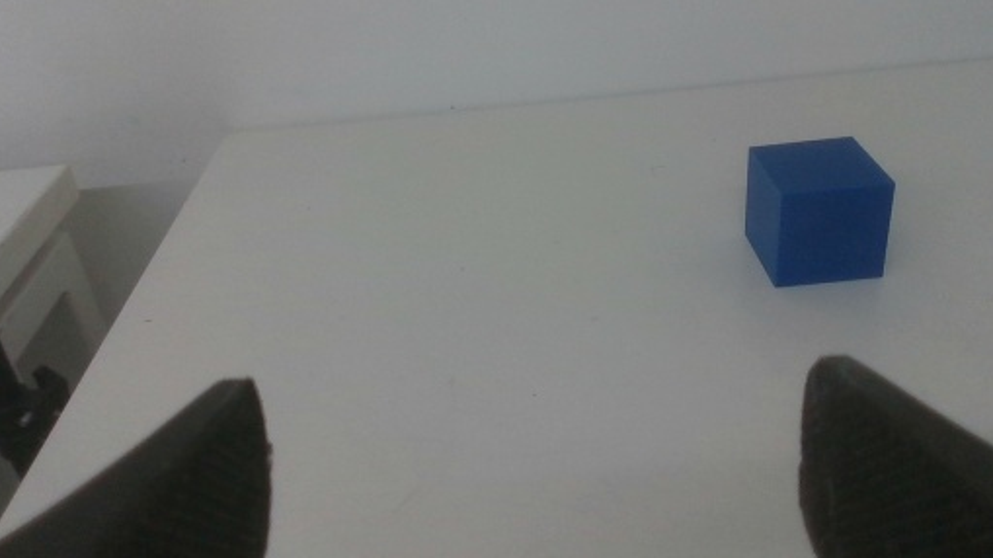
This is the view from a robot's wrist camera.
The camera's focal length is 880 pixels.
Is the blue cube at x=818, y=186 located on the left relative to the gripper in this image? Answer yes or no.
No.
The blue cube at x=818, y=186: still ahead of the fingertips after they advance 10 cm in the direction they face? Answer yes or no.
Yes.
